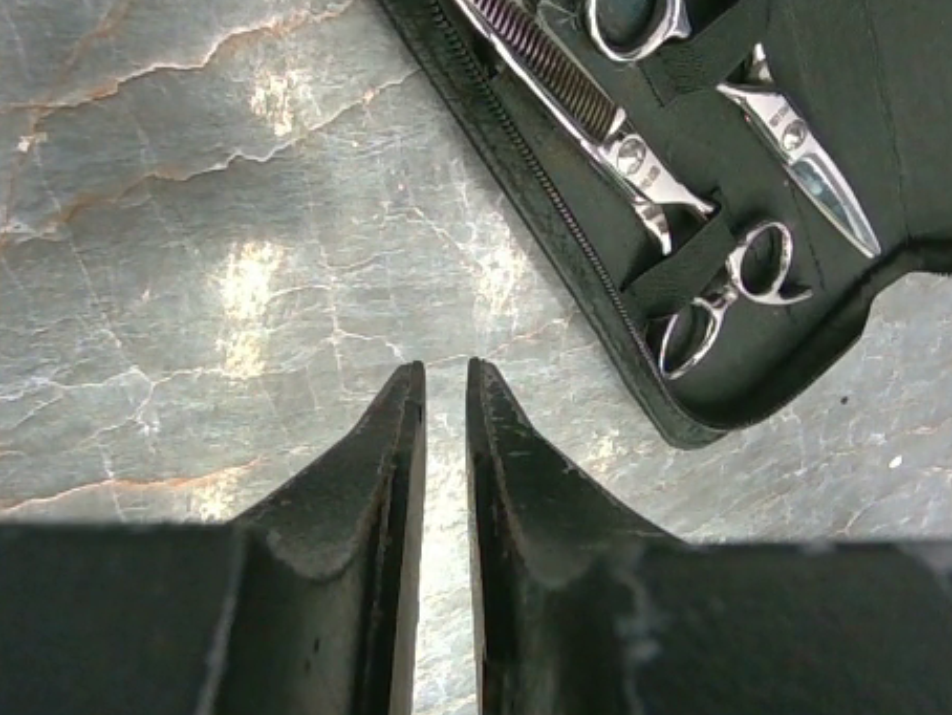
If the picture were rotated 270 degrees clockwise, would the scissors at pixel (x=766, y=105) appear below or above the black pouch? below
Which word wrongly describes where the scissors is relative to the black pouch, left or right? right
